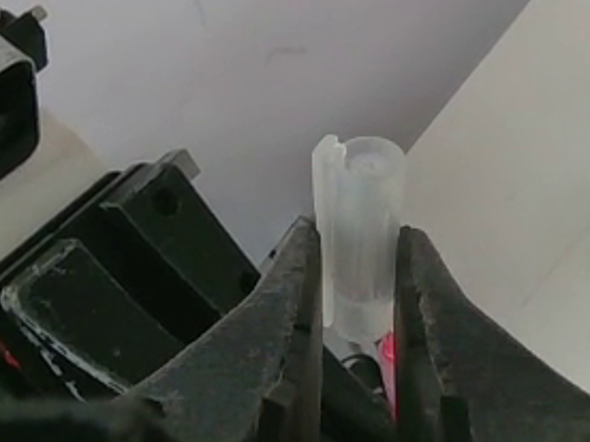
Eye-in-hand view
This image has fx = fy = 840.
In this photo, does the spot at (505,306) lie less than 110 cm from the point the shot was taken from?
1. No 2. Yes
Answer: 2. Yes
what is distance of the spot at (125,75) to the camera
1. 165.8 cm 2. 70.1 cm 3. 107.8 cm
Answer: 2. 70.1 cm
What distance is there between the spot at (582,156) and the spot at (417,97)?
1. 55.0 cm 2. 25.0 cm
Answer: 2. 25.0 cm
